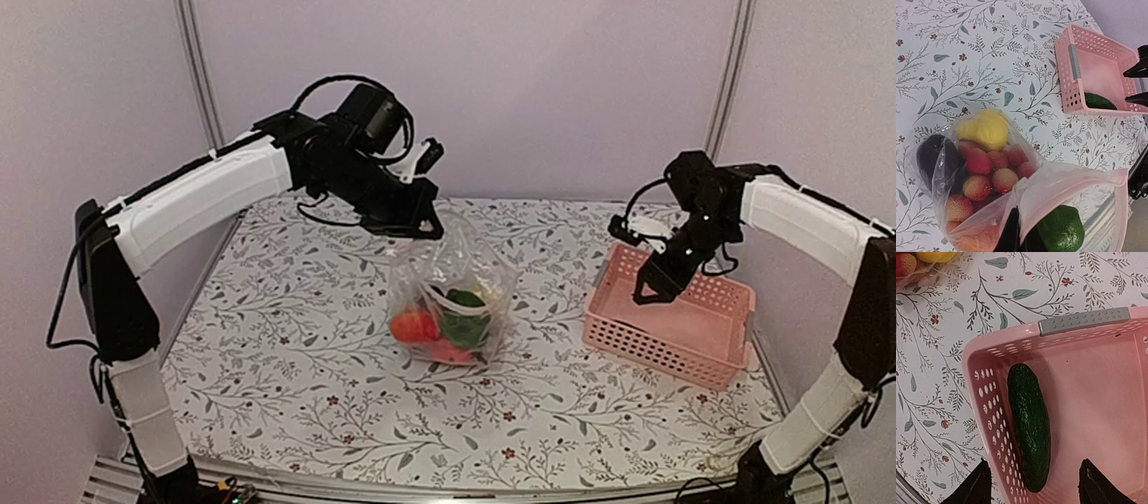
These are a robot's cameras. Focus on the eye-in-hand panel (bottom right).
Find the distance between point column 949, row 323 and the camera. around 0.215 m
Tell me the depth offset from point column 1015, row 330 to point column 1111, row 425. around 0.083 m
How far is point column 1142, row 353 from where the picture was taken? around 0.192 m
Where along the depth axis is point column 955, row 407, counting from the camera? around 0.223 m
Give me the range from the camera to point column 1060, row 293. around 0.206 m
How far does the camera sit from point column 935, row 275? around 0.204 m
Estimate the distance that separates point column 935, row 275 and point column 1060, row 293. around 0.175 m
